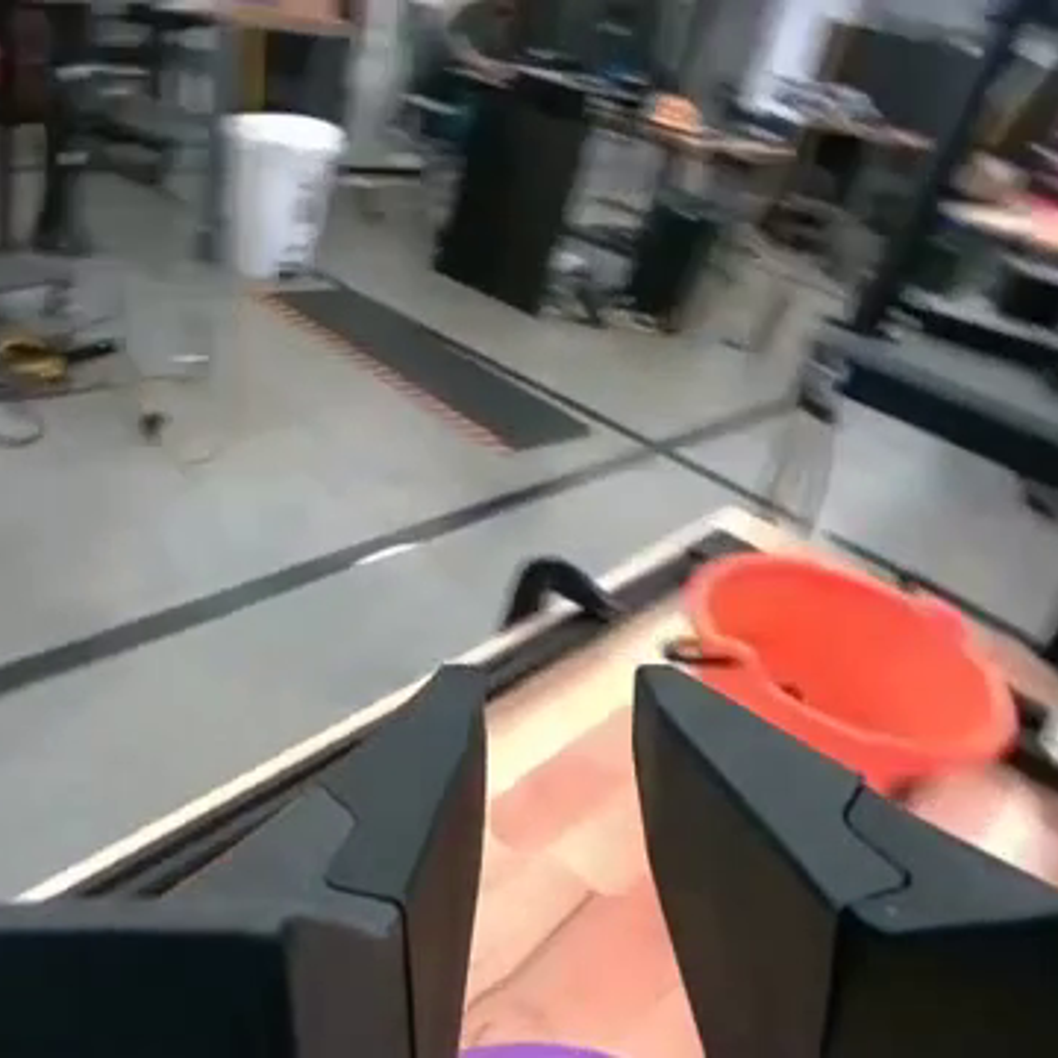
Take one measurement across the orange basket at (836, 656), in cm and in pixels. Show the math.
Actual size ≈ 17.0 cm
Opposite edges: (703, 567), (1001, 755)
Size in pixels = sqrt((1001 - 703)^2 + (755 - 567)^2) = 352 px
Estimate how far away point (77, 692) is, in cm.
172.8
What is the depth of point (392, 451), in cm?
287.7
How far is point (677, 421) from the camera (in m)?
3.56
